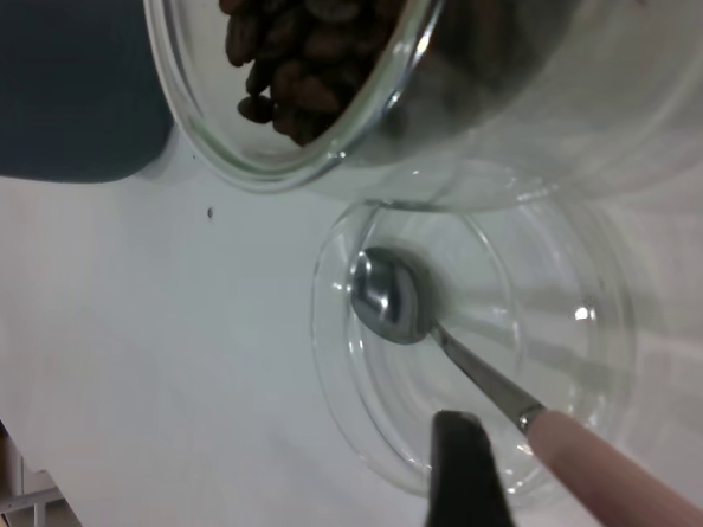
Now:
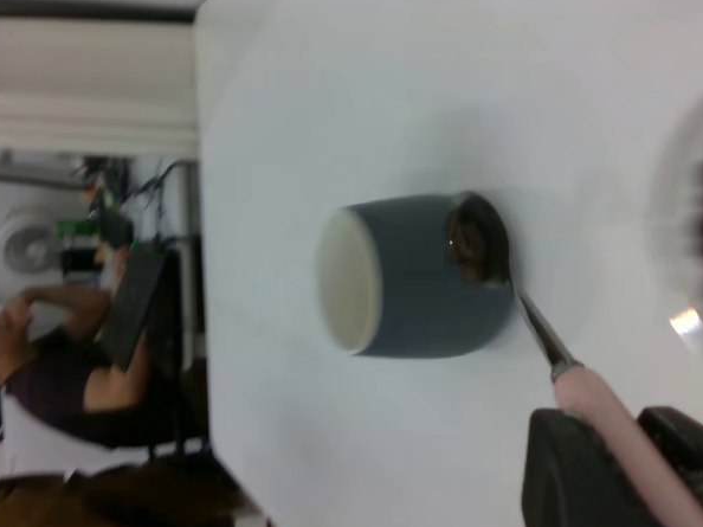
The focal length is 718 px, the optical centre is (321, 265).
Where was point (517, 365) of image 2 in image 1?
[176, 196]
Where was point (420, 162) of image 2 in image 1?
out of view
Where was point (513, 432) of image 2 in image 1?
[171, 276]
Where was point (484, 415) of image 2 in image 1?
[149, 259]
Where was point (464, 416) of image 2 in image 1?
[134, 262]
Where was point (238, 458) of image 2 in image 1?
out of view
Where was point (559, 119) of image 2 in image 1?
out of view
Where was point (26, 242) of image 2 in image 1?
out of view
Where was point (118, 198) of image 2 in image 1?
out of view
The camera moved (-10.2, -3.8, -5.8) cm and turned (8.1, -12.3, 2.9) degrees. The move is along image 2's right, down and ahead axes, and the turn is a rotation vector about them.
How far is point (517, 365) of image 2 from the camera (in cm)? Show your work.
Match in image 1: (176, 196)
Lens distortion: small
With the camera's turn undone = (176, 196) rotated by (-8.1, 12.3, -2.9) degrees = (332, 302)
Parallax in x = 332 - 517 = -185 px
Pixels from centre = 332 - 321 = 11 px
Depth = (focal length * move right - pixels from centre * move ahead) / parallax = (718 * (-10.2) - 11 * (-5.8)) / (-185) = (-7323.6 - (-63.8)) / (-185) = -7259.8 / (-185) = 39.2 cm
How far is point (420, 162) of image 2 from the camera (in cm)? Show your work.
Match in image 1: out of view, so can't triangulate
Depth by eye ≈ 46.8 cm
